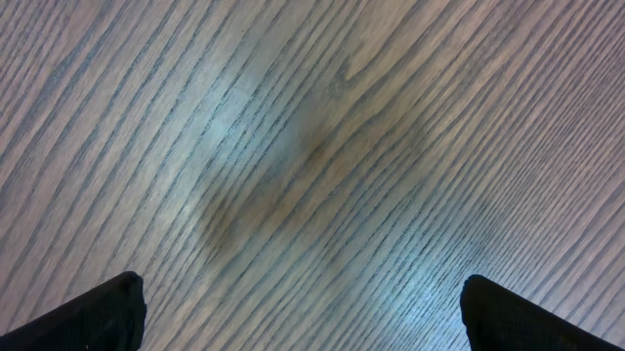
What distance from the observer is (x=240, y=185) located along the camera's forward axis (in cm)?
16.7

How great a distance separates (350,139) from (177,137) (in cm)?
8.9

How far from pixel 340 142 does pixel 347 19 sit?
0.205 ft

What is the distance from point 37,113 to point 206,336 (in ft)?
0.48

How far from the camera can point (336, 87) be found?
0.16 m

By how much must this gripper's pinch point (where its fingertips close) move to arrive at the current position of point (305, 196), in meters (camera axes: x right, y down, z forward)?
(-0.002, -0.023, 0.075)

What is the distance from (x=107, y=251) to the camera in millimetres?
169

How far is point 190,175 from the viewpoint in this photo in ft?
0.54

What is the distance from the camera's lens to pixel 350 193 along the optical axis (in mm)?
170

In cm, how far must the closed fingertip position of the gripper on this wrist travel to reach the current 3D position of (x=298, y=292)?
8.8

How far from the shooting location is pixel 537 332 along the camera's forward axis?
65 millimetres

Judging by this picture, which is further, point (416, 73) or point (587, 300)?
point (587, 300)

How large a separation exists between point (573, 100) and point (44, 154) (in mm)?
280

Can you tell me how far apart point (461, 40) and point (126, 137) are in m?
0.18

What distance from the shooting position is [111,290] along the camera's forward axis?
7.9 centimetres

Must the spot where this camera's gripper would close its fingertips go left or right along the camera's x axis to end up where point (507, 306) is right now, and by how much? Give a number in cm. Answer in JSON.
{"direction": "right", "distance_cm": 4.7}

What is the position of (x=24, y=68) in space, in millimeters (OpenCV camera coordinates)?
(-141, -52, 155)

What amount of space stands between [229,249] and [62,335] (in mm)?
108

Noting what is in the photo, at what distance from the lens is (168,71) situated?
0.520ft

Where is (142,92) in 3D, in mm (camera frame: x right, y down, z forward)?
(-85, -42, 159)

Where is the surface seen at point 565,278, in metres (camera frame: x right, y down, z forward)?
(0.149, 0.061, 0.182)

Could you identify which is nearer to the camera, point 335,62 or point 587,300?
point 335,62

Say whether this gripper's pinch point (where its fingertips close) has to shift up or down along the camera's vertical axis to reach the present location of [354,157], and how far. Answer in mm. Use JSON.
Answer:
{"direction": "up", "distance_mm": 44}

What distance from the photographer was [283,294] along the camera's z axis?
176 millimetres
